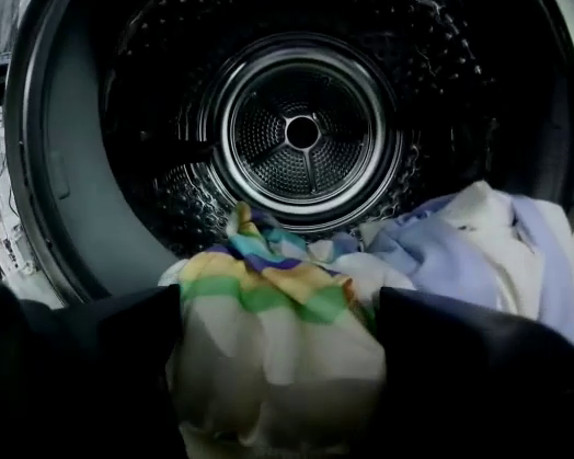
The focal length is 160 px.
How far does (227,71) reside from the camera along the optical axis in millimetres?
307

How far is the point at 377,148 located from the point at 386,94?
0.16 metres

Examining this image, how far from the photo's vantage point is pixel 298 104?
0.38m

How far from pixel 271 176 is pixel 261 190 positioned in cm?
4.8

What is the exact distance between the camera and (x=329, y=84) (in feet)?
1.15

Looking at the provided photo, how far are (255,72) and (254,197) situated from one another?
355 millimetres

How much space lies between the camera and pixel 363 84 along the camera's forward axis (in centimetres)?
33.7

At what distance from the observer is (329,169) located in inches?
17.47

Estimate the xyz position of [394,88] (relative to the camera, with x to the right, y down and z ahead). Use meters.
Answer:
(0.297, -0.363, 0.307)

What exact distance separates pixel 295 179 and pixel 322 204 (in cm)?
10.6

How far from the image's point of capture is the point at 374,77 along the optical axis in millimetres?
314

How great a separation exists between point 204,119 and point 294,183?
0.31 metres

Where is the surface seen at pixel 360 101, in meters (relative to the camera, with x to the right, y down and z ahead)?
(0.212, -0.347, 0.362)

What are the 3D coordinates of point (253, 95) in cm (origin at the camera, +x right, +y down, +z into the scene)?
(-8.8, -36.5, 36.4)

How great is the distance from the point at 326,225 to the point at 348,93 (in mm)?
375

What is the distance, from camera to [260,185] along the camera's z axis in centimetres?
46.1

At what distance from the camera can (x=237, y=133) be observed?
1.327 ft

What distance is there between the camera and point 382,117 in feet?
1.21
